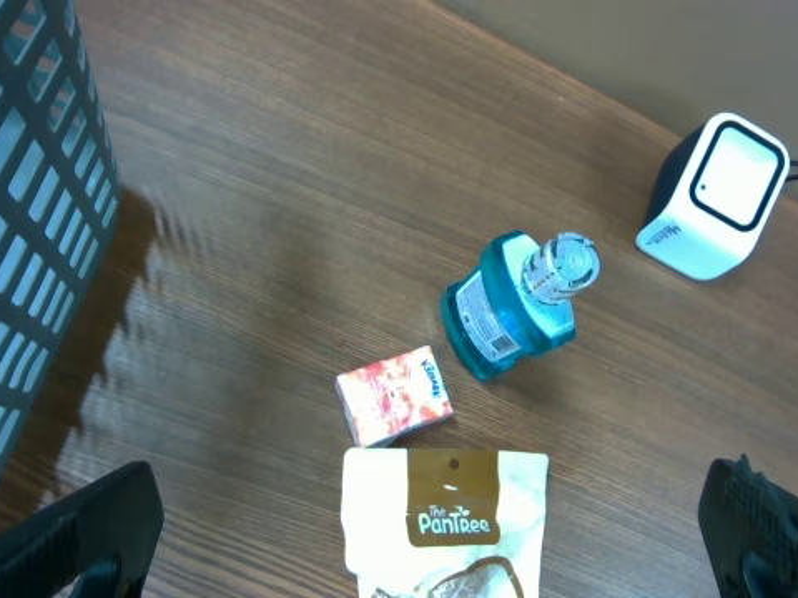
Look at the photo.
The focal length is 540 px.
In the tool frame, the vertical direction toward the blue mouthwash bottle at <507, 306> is down.
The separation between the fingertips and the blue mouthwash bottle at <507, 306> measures 23.1 cm.
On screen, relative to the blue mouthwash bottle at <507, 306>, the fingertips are lower.
